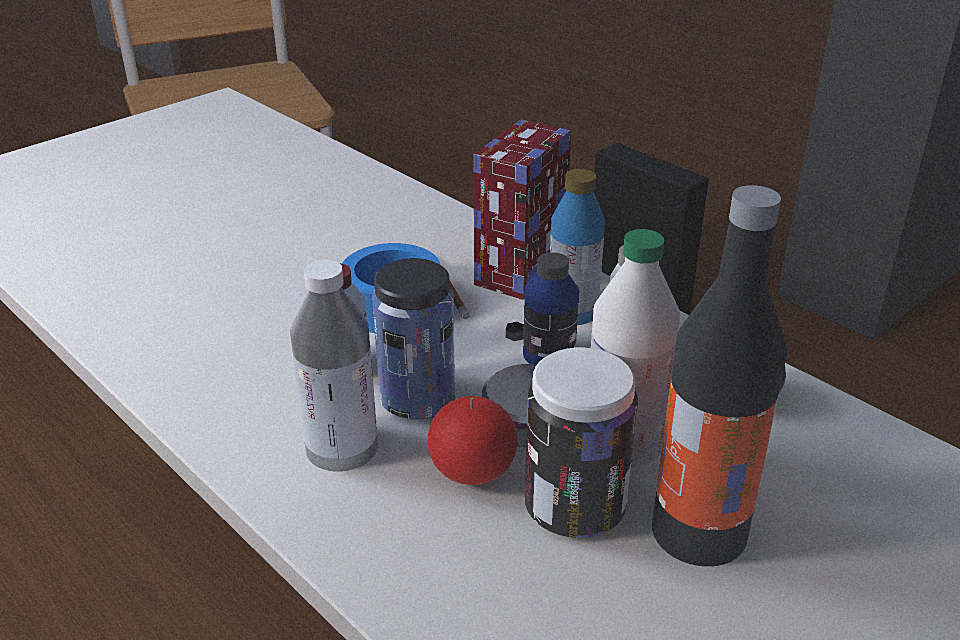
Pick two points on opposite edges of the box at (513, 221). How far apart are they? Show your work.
Actual size ≈ 18.8 cm
Endpoints: (505, 294), (526, 121)
Size in pixels = √((526 − 505)² + (294 − 121)²) = 174 px
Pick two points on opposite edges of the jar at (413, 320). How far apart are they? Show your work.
Actual size ≈ 14.7 cm
Endpoints: (409, 258), (421, 418)
Size in pixels = √((421 − 409)² + (418 − 258)²) = 160 px
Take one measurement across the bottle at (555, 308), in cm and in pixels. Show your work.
Actual size ≈ 5.0 cm
Endpoints: (524, 307), (577, 309)
Size in pixels = √((577 − 524)² + (309 − 307)²) = 53 px
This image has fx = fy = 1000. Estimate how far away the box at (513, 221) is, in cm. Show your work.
Distance = focal length × actual size ÷ size in pixels = 1000 × 18.8 ÷ 174 = 108.0 cm
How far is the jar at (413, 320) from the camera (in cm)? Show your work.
Distance = focal length × actual size ÷ size in pixels = 1000 × 14.7 ÷ 160 = 91.9 cm
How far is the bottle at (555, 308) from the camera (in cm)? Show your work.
Distance = focal length × actual size ÷ size in pixels = 1000 × 5.0 ÷ 53 = 94.3 cm
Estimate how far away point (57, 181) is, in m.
1.327
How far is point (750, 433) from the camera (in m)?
0.699
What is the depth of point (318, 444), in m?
0.849
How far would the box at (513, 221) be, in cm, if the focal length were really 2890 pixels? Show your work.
Distance = focal length × actual size ÷ size in pixels = 2890 × 18.8 ÷ 174 = 312.3 cm
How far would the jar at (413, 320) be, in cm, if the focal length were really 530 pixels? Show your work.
Distance = focal length × actual size ÷ size in pixels = 530 × 14.7 ÷ 160 = 48.7 cm
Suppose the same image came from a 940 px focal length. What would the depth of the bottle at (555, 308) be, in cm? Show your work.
Distance = focal length × actual size ÷ size in pixels = 940 × 5.0 ÷ 53 = 88.7 cm
